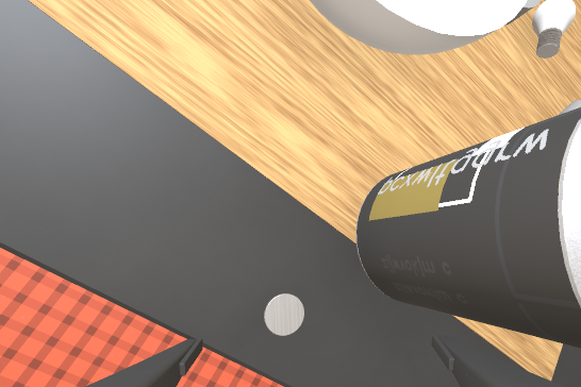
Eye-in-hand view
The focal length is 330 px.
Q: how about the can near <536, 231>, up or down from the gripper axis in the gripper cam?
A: up
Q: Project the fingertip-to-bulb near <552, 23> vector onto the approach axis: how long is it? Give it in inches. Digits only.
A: 4.2
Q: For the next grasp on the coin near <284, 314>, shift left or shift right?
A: left
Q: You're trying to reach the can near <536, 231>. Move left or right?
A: right
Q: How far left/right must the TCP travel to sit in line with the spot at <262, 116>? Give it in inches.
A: left: 1.1
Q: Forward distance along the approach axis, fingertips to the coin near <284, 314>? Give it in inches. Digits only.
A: 0.6
